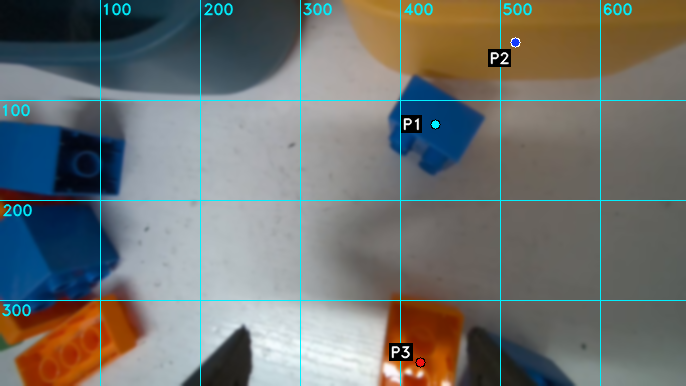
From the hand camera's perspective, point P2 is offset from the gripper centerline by 88 millimetres up.
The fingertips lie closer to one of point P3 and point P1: point P3.
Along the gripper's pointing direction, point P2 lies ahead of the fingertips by 28 millimetres.
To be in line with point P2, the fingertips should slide 48 millimetres right.
